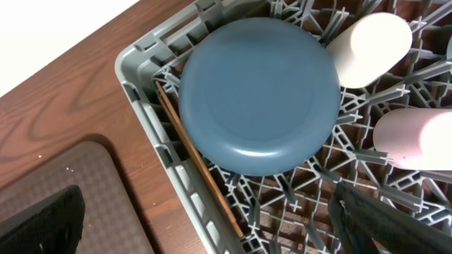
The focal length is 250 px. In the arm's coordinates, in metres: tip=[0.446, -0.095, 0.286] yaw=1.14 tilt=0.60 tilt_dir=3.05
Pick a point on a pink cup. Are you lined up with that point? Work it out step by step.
Pink cup: at (413, 130)
Where the gripper would land if lowered straight down: (242, 167)
Gap right in the picture ≈ 0.172 m
Gap up in the picture ≈ 0.040 m
Picture right, in the arm's axes = (cos(yaw), sin(yaw)) = (cos(1.14), sin(1.14)) = (0.418, 0.909)
Picture up, in the arm's axes = (-sin(yaw), cos(yaw)) = (-0.909, 0.418)
Move = gap right · picture right + gap up · picture up = 0.172 · (0.418, 0.909) + 0.040 · (-0.909, 0.418) = (0.036, 0.173) m
Target = tip + move = (0.446, -0.095) + (0.036, 0.173) = (0.482, 0.078) m
Distance to move = √(0.036² + 0.173²) = 0.177 m
Lined up (within 0.02 m)? 0.177 ≥ 0.02, so no
